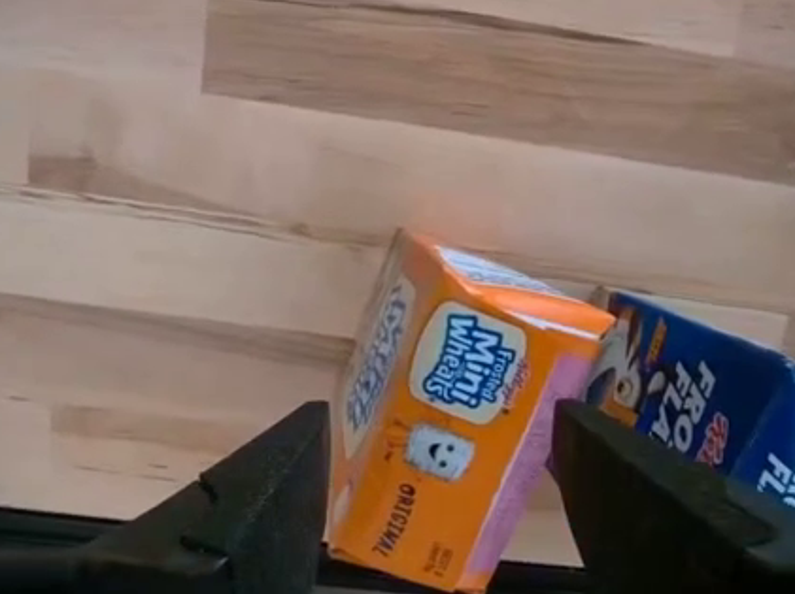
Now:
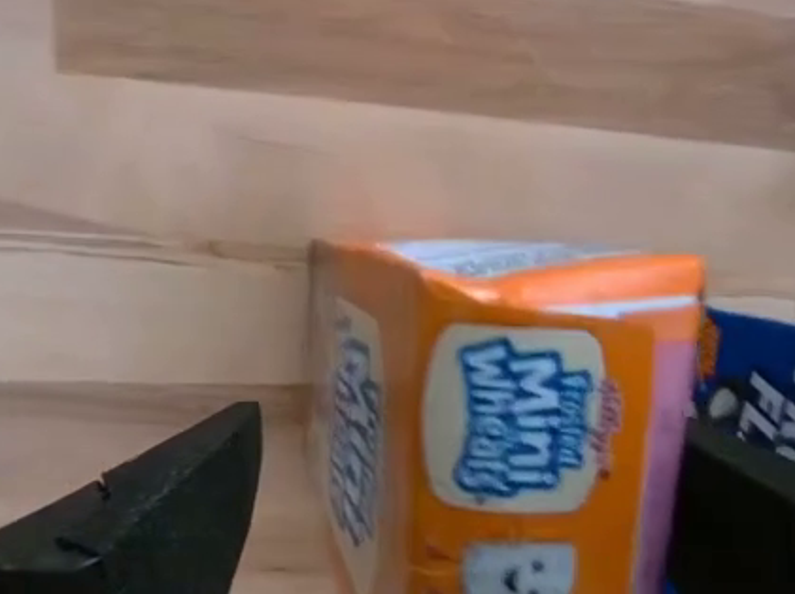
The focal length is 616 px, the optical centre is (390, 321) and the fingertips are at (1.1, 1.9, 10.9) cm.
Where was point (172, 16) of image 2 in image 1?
[286, 54]
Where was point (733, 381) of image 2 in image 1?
[666, 367]
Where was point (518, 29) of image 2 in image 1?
[555, 73]
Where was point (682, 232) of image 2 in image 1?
[685, 248]
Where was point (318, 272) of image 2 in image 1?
[393, 252]
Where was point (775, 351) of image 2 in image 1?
[694, 347]
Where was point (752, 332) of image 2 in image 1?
[685, 332]
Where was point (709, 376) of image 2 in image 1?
[653, 362]
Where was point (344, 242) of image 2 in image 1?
[416, 235]
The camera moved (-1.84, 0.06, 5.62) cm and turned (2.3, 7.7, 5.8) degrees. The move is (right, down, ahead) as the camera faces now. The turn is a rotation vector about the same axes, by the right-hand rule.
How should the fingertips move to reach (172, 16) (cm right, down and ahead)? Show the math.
In image 1: (286, 54)
Lens distortion: small
Without the rotation = (286, 54) rotated by (-2.3, -7.7, -5.8) degrees = (175, 90)
Shift in y = 90 - 16 = 74 px
Pixels from centre = 90 - 321 = -231 px
Depth = (focal length · move down - pixels from centre · move ahead) / shift = (616 · 0.06 - (-231) · 5.62) / 74 = (36.96 - (-1298.22)) / 74 = 1335.18 / 74 = 18.0 cm
Right of the camera ≈ -6.5 cm
Down from the camera ≈ -9.0 cm
From the fingertips = (right, down, depth) - fingertips = (-6.5, -9.0, 18.0) - (1.1, 1.9, 10.9) = (-7.6, -10.9, 7.1) cm
Would closing now pinch that exact spot? no
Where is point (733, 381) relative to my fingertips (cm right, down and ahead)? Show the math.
In image 1: (666, 367)
Lens distortion: small
Without the rotation = (666, 367) rotated by (-2.3, -7.7, -5.8) degrees = (577, 366)
Shift in x = 577 - 733 = -156 px
Pixels from centre = 577 - 390 = 187 px
Depth = (focal length · move right - pixels from centre · move ahead) / shift = (616 · (-1.84) - 187 · 5.62) / (-156) = (-1133.44 - 1050.94) / (-156) = -2184.38 / (-156) = 14.0 cm
Right of the camera = (x - centre x) · depth / focal length = (733 - 390) · 14.0 / 616 = 7.8 cm
Down from the camera = (y - centre y) · depth / focal length = (381 - 321) · 14.0 / 616 = 1.4 cm
From the fingertips = (right, down, depth) - fingertips = (7.8, 1.4, 14.0) - (1.1, 1.9, 10.9) = (6.7, -0.5, 3.1) cm
Would closing now pinch that exact spot? no
